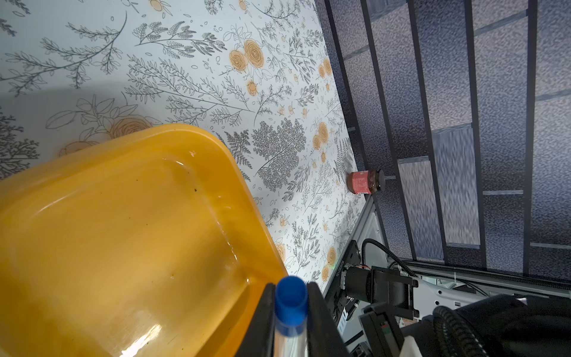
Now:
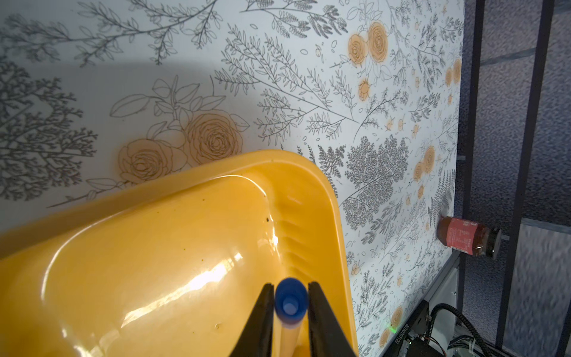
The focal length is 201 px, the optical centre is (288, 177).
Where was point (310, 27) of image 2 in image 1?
[194, 49]
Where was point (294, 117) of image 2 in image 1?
[199, 114]
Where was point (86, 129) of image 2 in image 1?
[28, 139]
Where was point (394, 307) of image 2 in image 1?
[327, 248]
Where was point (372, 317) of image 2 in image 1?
[309, 257]
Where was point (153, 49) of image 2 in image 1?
[70, 78]
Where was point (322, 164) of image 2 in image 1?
[232, 145]
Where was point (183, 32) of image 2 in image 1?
[92, 64]
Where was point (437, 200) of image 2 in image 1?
[340, 162]
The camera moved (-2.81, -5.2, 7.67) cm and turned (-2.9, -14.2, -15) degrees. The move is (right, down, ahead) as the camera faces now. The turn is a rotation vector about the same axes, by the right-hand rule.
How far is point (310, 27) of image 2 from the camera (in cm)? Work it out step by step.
In image 1: (194, 49)
Lens distortion: small, but non-square pixels can throw off triangulation
Depth ≈ 17.3 cm
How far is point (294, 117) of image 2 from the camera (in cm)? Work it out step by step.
In image 1: (199, 114)
Lens distortion: small
Without the rotation = (199, 114) rotated by (2.9, 14.2, 15) degrees = (271, 93)
Shift in y = 93 - 117 = -24 px
Pixels from centre = 93 - 177 = -84 px
Depth = (focal length × move down - pixels from centre × move ahead) / shift = (201 × (-5.2) - (-84) × 7.67) / (-24) = (-1045.2 - (-644.28)) / (-24) = -400.92 / (-24) = 16.7 cm
